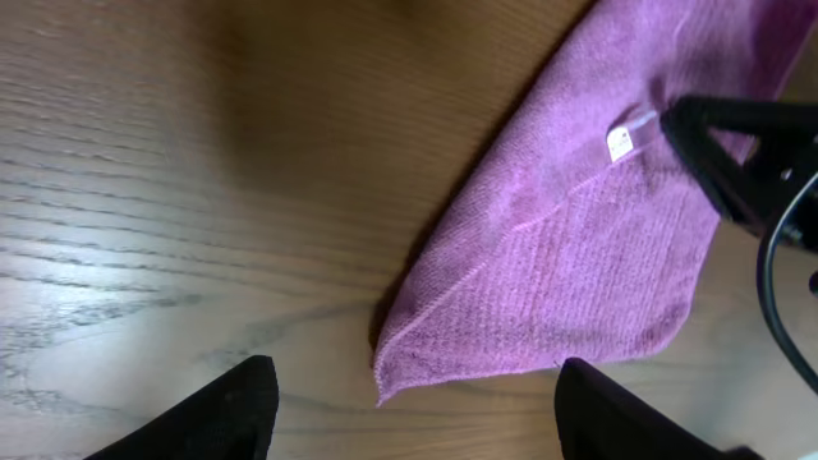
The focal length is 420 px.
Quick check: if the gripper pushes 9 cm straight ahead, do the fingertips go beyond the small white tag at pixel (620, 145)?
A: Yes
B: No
B

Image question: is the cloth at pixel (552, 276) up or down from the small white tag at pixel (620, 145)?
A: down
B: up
A

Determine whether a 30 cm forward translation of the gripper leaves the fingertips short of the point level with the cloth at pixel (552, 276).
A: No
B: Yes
A

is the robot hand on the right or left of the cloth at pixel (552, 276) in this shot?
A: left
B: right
A

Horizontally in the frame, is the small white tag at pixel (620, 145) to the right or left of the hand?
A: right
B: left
A

